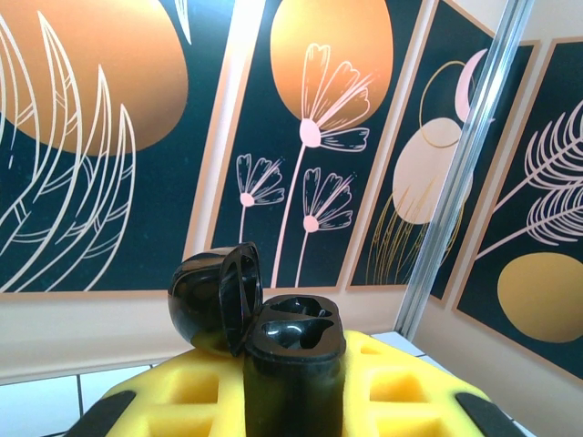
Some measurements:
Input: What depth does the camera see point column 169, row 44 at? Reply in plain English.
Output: Looks like 19in.
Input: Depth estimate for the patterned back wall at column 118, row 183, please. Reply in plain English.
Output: Roughly 19in.
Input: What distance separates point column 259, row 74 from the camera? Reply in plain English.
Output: About 22in from the camera.
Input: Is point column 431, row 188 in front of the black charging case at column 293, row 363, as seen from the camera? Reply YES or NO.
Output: NO
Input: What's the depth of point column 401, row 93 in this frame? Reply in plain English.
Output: It's 28in away.
